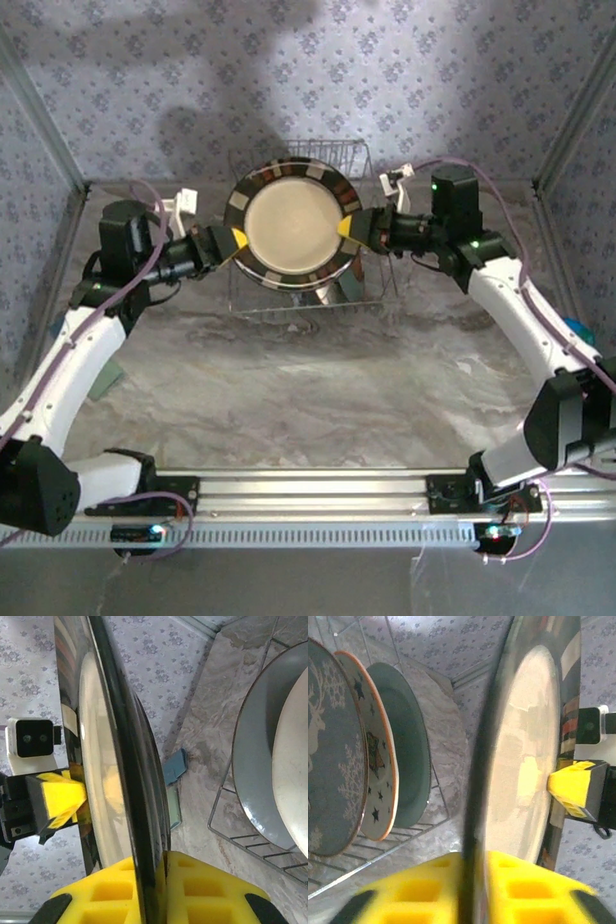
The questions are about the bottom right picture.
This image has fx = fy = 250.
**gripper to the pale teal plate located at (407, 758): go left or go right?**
Left.

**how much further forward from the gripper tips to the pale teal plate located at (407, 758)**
0.191 meters.

